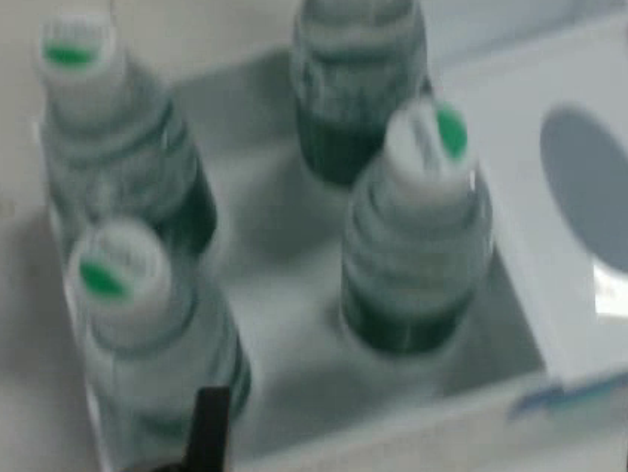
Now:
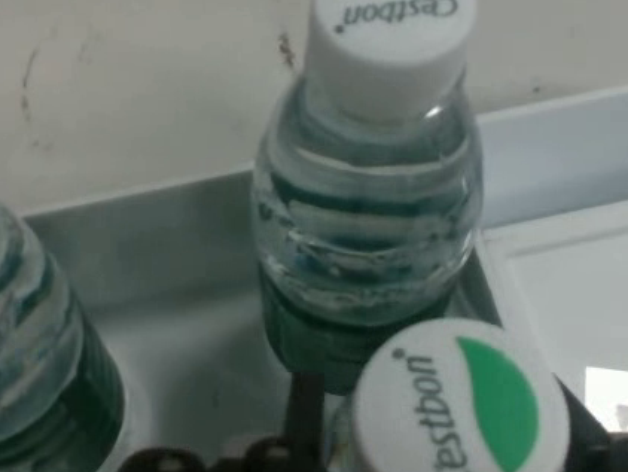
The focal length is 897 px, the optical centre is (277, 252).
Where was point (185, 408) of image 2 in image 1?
[254, 216]
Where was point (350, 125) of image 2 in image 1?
[345, 5]
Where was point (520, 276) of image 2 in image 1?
[460, 96]
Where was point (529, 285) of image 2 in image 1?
[466, 101]
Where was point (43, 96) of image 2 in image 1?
[126, 17]
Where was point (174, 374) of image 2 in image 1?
[244, 196]
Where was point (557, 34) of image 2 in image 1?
out of view
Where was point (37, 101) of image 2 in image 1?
[123, 22]
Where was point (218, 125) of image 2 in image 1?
[253, 26]
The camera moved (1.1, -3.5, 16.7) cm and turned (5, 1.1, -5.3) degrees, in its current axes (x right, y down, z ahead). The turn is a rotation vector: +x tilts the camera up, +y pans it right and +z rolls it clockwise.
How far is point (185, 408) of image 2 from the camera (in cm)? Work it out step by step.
Match in image 1: (254, 216)
Lens distortion: small
Corrected for the turn = (254, 216) rotated by (-5, -1.1, 5.3) degrees = (237, 291)
Disparity in y = 291 - 408 = -117 px
Pixels from centre = 291 - 252 = 39 px
Depth = (focal length * move down - pixels from centre * move ahead) / disparity = (897 * (-3.5) - 39 * 16.7) / (-117) = (-3139.5 - 651.3) / (-117) = -3790.8 / (-117) = 32.4 cm
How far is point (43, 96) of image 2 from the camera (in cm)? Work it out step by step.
Match in image 1: (126, 17)
Lens distortion: small
Corrected for the turn = (126, 17) rotated by (-5, -1.1, 5.3) degrees = (130, 85)
Disparity in x = 130 - 43 = 87 px
Pixels from centre = 130 - 277 = -147 px
Depth = (focal length * move right - pixels from centre * move ahead) / disparity = (897 * 1.1 - (-147) * 16.7) / 87 = (986.7 - (-2454.9)) / 87 = 3441.6 / 87 = 39.6 cm
